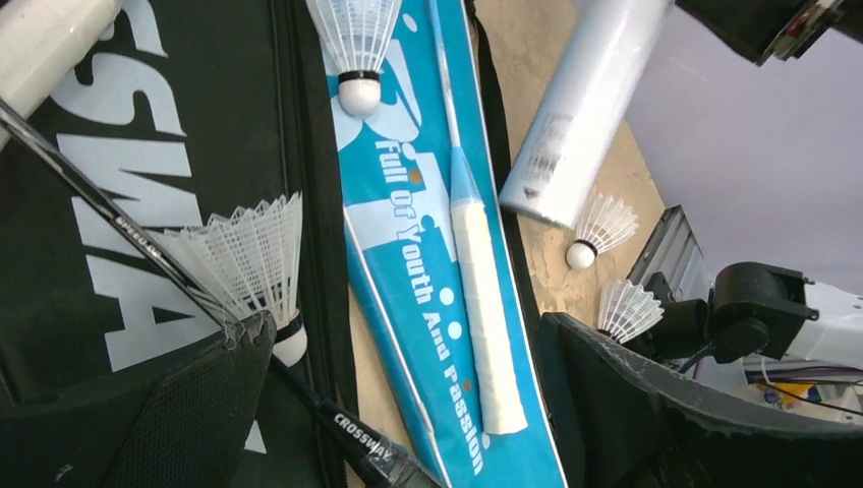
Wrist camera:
Operator: Vector, fingertips to the white-wrapped racket handle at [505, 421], camera axes x right, y down, z forward, centimeters.
Robot: 5.2, 8.8, 13.7
Operator: Locate the white feather shuttlecock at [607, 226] relative to the gripper fingertips. Express the answer as x, y, z in centimeters on the camera axes x right, y down, z forward.
Robot: 17.6, -4.7, 28.7
Operator: Tell me the coordinates of the thin dark racket shaft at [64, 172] in the camera's frame of reference, where the axes are x right, y down, z forward, in centimeters.
Robot: -13.3, -2.7, 15.4
